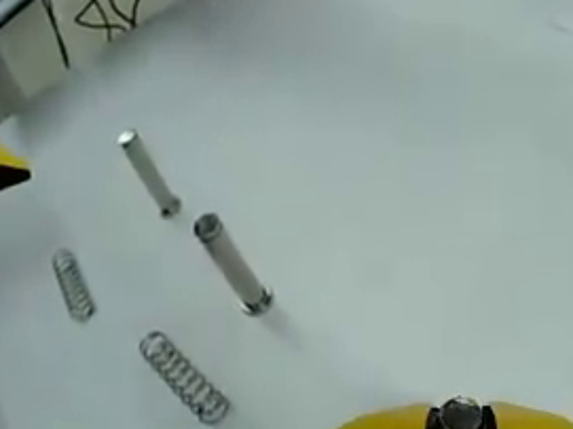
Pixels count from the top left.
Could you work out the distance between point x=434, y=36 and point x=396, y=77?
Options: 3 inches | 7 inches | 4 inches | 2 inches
3 inches
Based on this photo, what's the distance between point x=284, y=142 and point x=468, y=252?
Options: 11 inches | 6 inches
6 inches
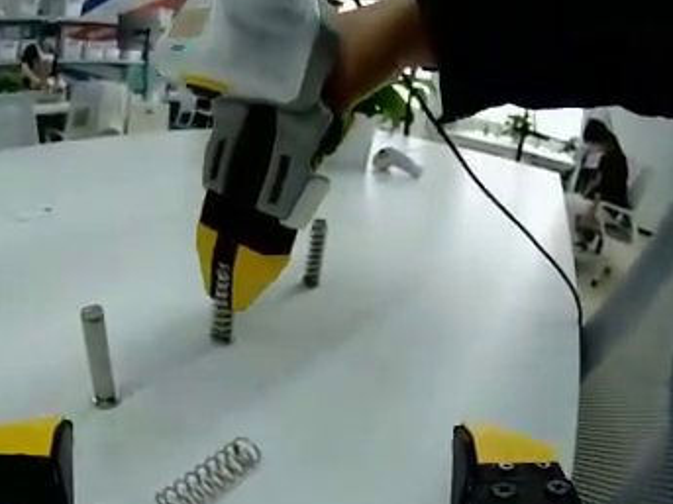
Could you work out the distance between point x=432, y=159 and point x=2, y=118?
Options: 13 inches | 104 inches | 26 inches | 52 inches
52 inches
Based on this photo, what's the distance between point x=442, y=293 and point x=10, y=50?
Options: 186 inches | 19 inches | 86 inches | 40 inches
186 inches
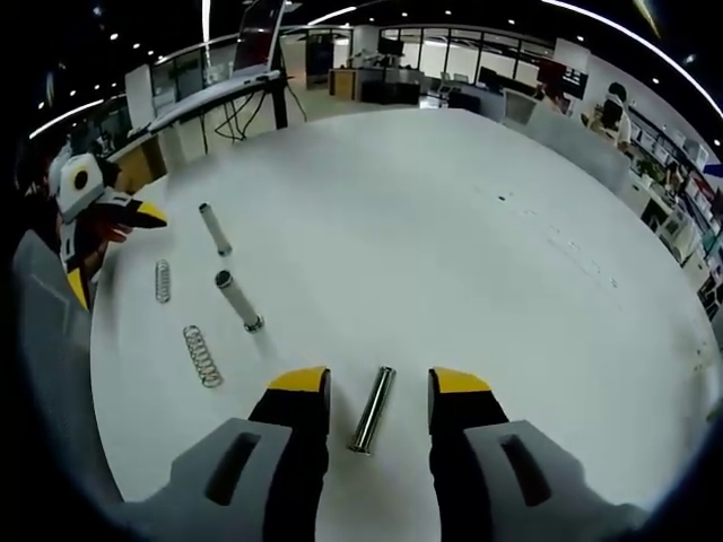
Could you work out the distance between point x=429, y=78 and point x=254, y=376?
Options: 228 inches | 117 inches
228 inches
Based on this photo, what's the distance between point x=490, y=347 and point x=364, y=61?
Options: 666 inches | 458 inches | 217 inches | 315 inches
217 inches
